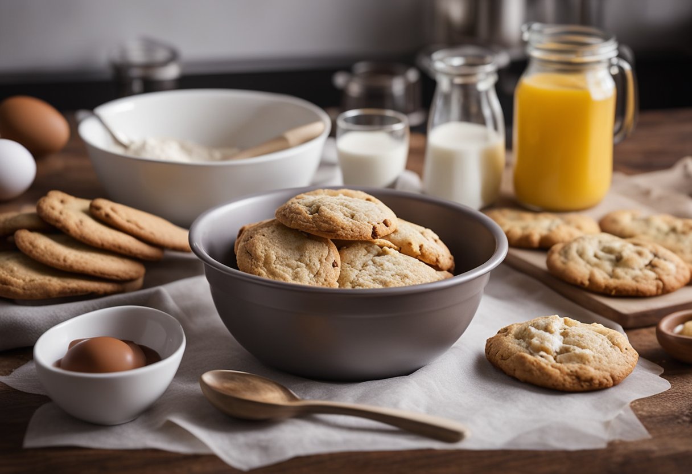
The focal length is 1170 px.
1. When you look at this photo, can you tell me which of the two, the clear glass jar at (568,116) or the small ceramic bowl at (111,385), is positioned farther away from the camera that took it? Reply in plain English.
Comparing the small ceramic bowl at (111,385) and the clear glass jar at (568,116), the more distant object is the clear glass jar.
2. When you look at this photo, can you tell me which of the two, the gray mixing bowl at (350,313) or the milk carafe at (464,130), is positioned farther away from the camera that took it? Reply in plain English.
Comparing the milk carafe at (464,130) and the gray mixing bowl at (350,313), the more distant object is the milk carafe.
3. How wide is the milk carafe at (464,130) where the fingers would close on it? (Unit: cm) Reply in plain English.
In reality, the milk carafe at (464,130) is 6.3 centimetres wide.
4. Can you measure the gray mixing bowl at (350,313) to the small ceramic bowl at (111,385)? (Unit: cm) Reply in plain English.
Measured point to point, the gray mixing bowl at (350,313) and the small ceramic bowl at (111,385) are 14.5 centimetres apart.
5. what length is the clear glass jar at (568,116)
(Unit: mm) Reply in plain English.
At its longest, the clear glass jar at (568,116) measures roughly 154 millimetres.
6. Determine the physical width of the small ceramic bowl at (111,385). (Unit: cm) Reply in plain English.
The true width of the small ceramic bowl at (111,385) is 8.7 centimetres.
